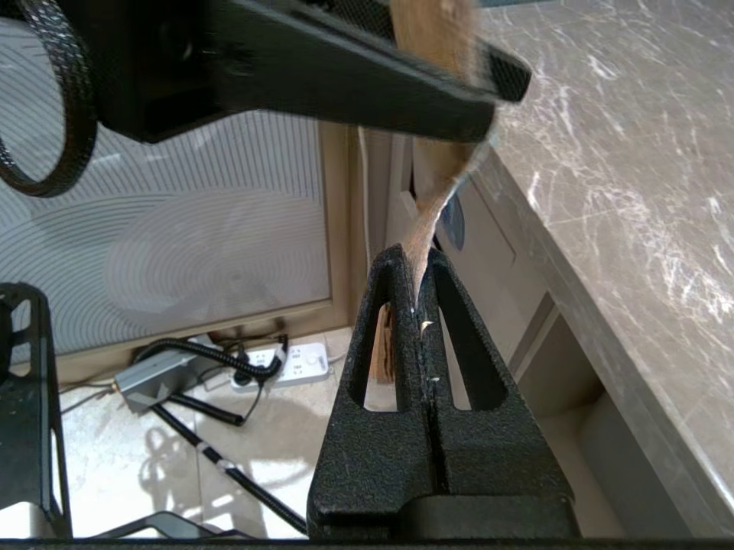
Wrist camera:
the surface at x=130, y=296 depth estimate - 103 cm.
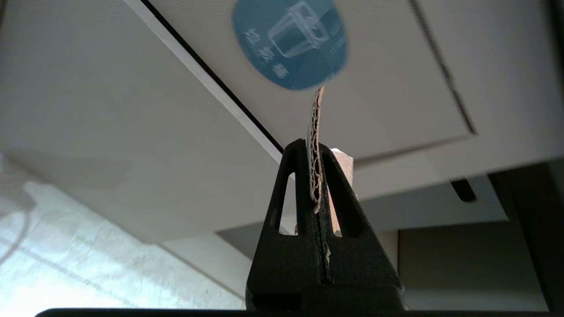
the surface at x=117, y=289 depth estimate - 67 cm.
